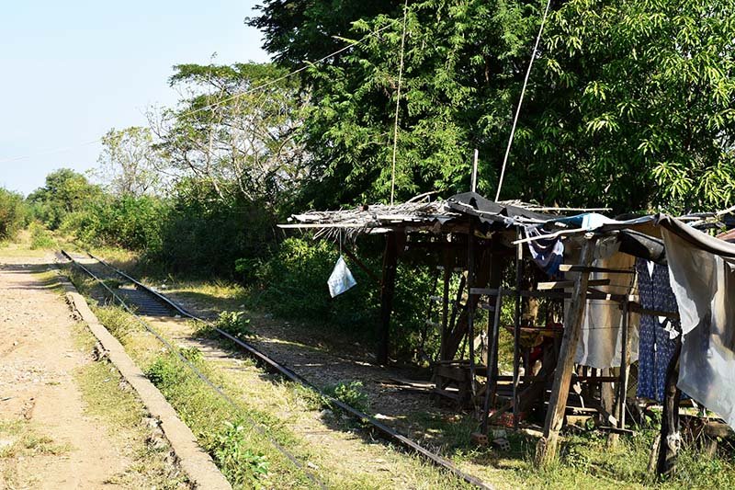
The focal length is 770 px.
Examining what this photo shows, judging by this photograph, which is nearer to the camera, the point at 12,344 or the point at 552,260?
the point at 552,260

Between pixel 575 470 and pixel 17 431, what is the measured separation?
5.78 meters

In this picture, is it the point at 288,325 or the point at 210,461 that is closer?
the point at 210,461

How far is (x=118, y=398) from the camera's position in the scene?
973 cm

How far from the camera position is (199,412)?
9.17 meters

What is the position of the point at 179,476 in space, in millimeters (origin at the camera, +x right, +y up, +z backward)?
(-1656, -2041, -6812)

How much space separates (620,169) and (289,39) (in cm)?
1048

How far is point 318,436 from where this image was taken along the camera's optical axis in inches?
365

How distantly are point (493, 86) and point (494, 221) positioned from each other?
729cm

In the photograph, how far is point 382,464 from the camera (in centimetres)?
816

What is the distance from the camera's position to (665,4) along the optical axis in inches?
472

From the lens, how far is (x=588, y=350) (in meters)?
9.32

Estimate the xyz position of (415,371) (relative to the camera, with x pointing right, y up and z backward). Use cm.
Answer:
(91, -240, -1462)

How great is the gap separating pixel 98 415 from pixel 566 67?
9.97 m

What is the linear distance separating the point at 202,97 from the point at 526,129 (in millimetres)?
24405

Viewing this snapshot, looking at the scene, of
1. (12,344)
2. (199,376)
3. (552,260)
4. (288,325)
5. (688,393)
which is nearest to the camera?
(688,393)

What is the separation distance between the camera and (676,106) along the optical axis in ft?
39.5

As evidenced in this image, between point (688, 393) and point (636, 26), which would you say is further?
point (636, 26)

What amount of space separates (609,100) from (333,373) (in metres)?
6.52

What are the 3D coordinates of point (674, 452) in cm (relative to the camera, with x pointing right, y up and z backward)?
(290, -196, -730)

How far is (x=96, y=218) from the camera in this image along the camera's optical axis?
156ft

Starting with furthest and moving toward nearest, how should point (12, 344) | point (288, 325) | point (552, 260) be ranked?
point (288, 325) → point (12, 344) → point (552, 260)

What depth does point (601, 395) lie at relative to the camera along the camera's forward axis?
9477 mm
